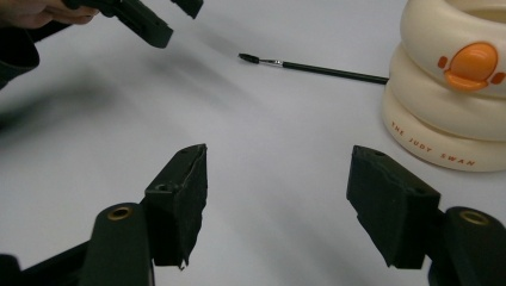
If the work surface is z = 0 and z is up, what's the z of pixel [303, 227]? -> roughly 0.0 inches
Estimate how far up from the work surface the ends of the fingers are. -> roughly 3.2 inches
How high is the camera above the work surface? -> roughly 6.9 inches
